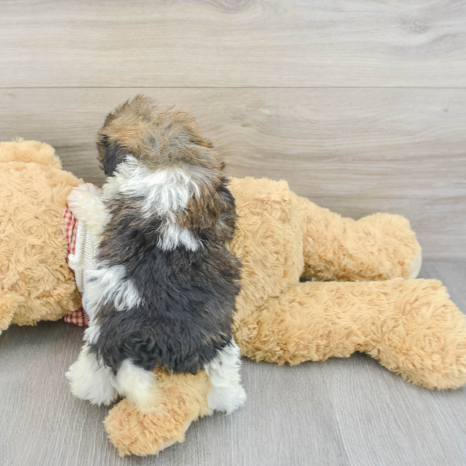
Query: Quick one: depth of the spot at (146,223)? Reply in plain English.
Result: The depth is 523 mm.
Query: Determine whether the tan teddy bear @ (271,299) is positioned at a distance of less than 900 mm from the camera. True or false?
Result: true
Query: dist the havanese puppy @ (159,262) to the spot at (241,154)? Reply in plain English.
Result: approx 217 mm
Query: Checking: how far is the havanese puppy @ (159,262) from my camera right now? Reply in plain English.
Result: Approximately 524 mm.
